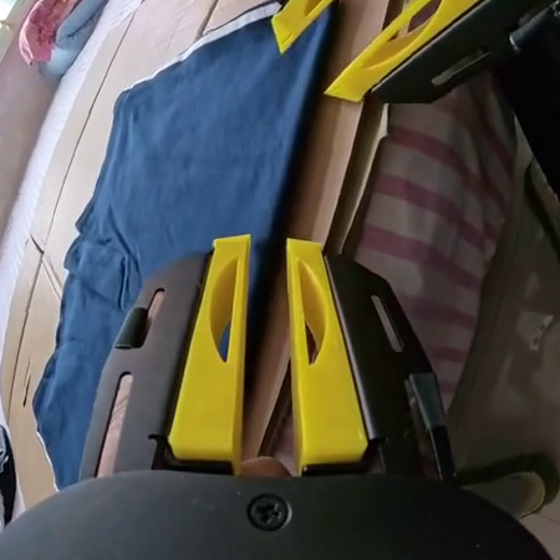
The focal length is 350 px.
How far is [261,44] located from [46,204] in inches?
53.26

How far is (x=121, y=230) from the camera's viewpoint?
0.57 m

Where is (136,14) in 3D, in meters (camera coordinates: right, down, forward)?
(-0.584, -1.082, 1.102)

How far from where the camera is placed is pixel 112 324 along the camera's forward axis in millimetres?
540

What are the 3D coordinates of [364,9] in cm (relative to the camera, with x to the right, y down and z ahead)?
(10.3, -30.6, 32.2)

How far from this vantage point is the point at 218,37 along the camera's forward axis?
454 mm

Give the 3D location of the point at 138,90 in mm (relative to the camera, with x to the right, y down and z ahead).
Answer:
(-296, -395, 631)

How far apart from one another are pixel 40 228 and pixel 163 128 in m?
1.17

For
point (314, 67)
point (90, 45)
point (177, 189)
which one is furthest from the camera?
point (90, 45)

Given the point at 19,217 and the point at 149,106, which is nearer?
the point at 149,106

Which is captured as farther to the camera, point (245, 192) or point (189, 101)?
point (189, 101)

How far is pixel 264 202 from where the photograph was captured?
0.36 m

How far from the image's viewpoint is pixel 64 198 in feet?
3.63

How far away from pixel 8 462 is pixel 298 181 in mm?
1746

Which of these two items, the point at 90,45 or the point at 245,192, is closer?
the point at 245,192

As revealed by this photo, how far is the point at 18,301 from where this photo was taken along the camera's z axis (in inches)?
54.46

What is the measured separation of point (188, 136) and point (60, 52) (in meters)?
2.85

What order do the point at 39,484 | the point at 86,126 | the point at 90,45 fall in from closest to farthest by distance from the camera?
the point at 39,484
the point at 86,126
the point at 90,45

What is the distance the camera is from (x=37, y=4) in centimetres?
190.0

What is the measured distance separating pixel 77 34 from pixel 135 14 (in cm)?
164.3

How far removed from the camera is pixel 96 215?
0.65 metres

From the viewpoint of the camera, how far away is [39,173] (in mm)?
1929

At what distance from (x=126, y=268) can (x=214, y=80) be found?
1.071 ft
